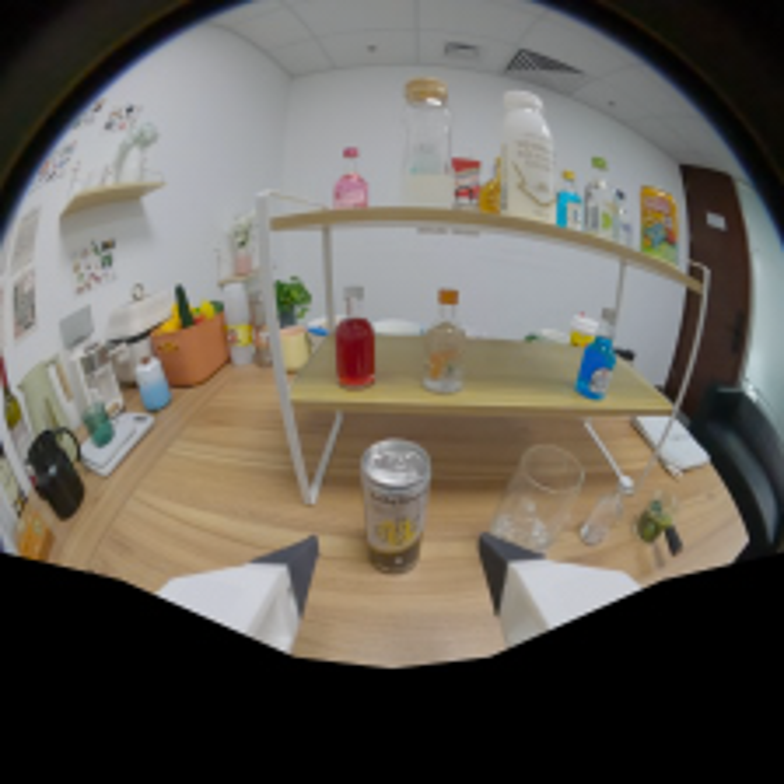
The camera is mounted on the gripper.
If the robot turned its wrist camera as little as possible so that the blue bottle at (596, 365) ended up dead centre, would it turn right or left?

right

If the photo were mistakenly rotated 180 degrees and then flipped top-to-bottom, which side of centre would the blue bottle at (596, 365) be on, right or left?

left

